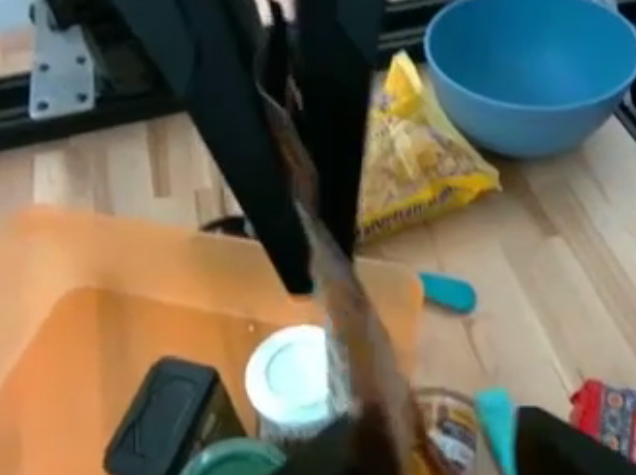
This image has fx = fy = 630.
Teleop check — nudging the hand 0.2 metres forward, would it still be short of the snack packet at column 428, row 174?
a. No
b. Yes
b.
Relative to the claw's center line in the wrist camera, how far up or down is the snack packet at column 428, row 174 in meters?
0.008 metres up
